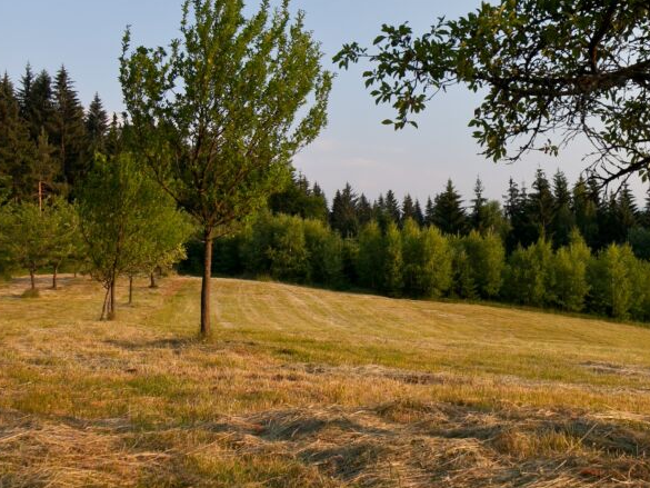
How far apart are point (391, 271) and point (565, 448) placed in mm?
68789

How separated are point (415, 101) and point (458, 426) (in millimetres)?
3636

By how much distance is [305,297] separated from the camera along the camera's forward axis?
63.2m

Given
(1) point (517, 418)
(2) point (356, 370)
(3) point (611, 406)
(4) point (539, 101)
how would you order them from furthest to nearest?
(2) point (356, 370) > (3) point (611, 406) > (1) point (517, 418) > (4) point (539, 101)

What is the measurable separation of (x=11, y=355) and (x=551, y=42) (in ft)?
45.1

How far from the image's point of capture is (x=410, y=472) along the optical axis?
6.18 metres

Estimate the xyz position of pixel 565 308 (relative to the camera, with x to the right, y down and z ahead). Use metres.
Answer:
(22.93, 6.28, 66.20)

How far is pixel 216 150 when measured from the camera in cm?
2041

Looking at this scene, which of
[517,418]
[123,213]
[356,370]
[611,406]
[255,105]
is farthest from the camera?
[123,213]

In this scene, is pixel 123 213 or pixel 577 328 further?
pixel 577 328

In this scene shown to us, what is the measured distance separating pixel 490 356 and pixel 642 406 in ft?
37.4

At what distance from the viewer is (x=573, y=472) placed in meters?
5.80

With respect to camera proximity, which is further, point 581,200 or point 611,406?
point 611,406

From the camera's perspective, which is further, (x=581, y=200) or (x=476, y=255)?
(x=476, y=255)

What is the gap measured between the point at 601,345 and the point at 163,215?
22918mm

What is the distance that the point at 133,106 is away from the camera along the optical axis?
817 inches

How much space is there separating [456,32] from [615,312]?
209 ft

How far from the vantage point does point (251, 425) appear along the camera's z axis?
887 centimetres

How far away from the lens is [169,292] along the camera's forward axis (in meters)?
64.2

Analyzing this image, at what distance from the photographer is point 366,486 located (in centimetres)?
597

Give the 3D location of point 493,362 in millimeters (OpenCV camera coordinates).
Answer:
(4745, 3216, 19811)

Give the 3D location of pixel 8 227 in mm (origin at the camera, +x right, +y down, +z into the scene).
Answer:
(-22110, -2111, 61486)

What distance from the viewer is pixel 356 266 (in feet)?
275
